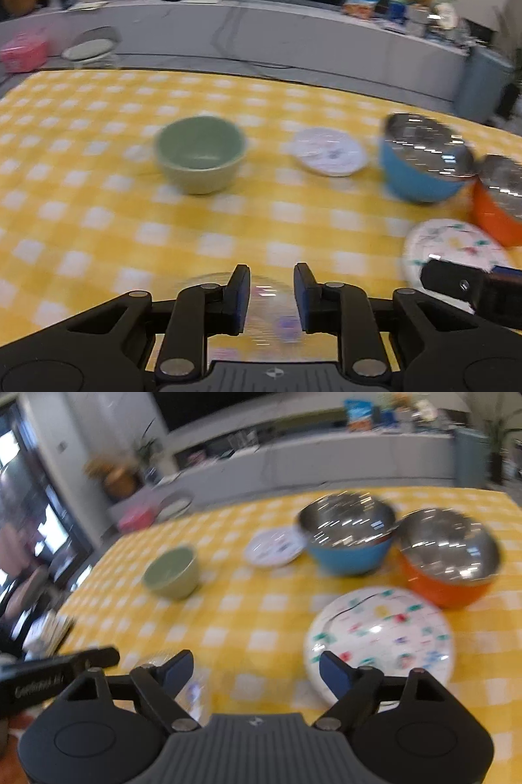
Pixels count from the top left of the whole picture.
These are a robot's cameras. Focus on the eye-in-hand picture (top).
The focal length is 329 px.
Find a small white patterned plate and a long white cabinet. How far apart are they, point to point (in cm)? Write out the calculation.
Small white patterned plate: at (329, 151), depth ≈ 41.3 cm
Long white cabinet: at (273, 31), depth ≈ 149.4 cm
Gap in the image plane ≈ 75.4 cm
Depth gap = 149.4 - 41.3 = 108.1 cm
Total distance = sqrt(gap in the image plane^2 + depth gap^2) = sqrt(75.4^2 + 108.1^2) = 131.8 cm
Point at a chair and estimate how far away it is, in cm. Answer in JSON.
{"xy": [90, 47], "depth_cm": 120.5}
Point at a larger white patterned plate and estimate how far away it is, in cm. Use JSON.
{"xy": [454, 247], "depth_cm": 31.2}
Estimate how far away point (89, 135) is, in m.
0.388
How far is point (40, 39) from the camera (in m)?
1.461
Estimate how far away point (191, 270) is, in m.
0.269
